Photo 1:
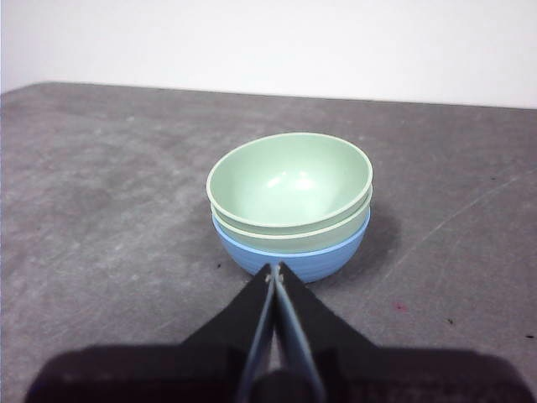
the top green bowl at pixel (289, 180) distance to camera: 383 millimetres
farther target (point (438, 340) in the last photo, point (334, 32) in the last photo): point (334, 32) in the last photo
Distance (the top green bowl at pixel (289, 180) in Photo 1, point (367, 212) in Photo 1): 102 millimetres
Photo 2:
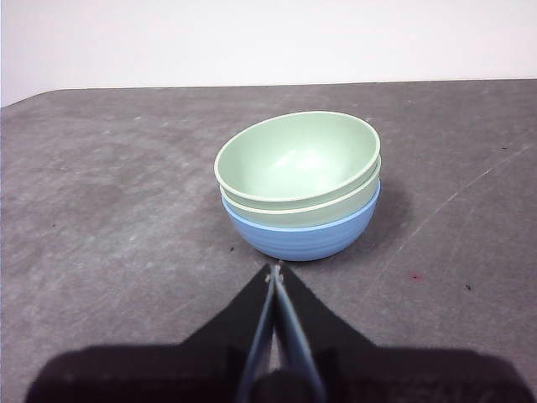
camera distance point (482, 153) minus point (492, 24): -163 millimetres
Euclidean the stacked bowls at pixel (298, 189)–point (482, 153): 230 millimetres
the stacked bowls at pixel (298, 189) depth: 382 millimetres
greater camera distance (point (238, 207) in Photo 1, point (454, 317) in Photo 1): point (238, 207) in Photo 1
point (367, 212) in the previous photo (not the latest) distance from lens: 306 millimetres
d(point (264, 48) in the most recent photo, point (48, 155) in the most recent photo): 428 millimetres
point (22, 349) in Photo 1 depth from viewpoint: 280 millimetres
